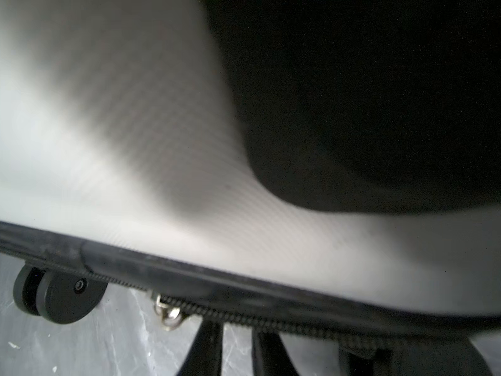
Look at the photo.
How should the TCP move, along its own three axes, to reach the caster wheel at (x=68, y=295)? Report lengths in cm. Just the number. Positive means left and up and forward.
13.5, -6.7, 5.3
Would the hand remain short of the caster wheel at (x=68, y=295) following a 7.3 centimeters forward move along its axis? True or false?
False.
